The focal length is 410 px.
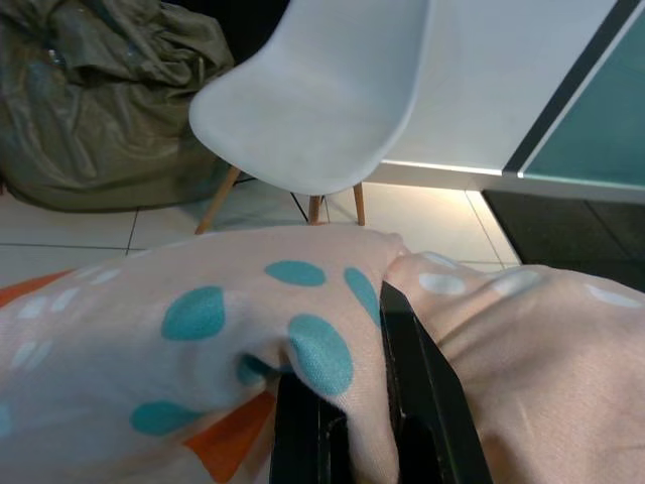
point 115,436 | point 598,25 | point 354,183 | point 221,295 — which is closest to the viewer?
point 221,295

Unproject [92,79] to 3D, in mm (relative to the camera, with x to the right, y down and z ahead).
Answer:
(-514, -350, 907)

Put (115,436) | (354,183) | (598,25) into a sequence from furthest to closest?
(598,25) → (354,183) → (115,436)

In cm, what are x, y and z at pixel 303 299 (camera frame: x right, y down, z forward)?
(-0.3, 1.0, 6.6)

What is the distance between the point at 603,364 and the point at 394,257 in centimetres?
4.8

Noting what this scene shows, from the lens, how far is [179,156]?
1026mm

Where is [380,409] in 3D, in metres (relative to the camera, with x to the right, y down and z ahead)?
(0.009, 0.027, 0.063)

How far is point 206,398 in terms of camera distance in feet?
0.240

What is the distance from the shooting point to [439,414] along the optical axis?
6.1 centimetres

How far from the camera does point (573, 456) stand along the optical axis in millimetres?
70

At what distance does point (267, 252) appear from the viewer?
8.0cm

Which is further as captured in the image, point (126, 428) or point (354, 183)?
point (354, 183)

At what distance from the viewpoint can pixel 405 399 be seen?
2.46 inches

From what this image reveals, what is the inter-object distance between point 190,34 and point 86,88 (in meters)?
0.269

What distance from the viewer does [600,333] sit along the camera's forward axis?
0.277 feet

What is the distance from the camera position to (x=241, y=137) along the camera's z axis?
2.792 ft

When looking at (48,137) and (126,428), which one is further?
(48,137)

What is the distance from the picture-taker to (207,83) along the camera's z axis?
0.995m

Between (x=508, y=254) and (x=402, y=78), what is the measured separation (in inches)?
30.78

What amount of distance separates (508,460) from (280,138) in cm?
85.3

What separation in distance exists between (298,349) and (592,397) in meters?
0.058

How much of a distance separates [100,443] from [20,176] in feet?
3.716

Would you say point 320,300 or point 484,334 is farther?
point 484,334
